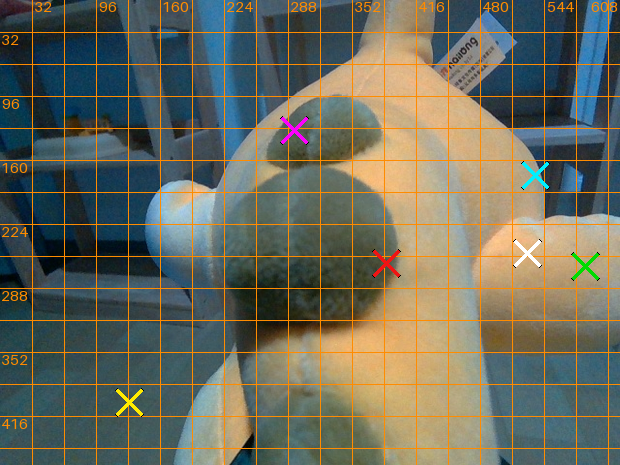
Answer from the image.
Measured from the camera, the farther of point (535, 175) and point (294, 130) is point (535, 175).
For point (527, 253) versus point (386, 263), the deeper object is point (527, 253).
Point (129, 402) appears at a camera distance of eight hundred forty-two millimetres.
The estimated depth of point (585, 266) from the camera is one hundred eight millimetres.
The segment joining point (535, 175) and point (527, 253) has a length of thirty-nine millimetres.
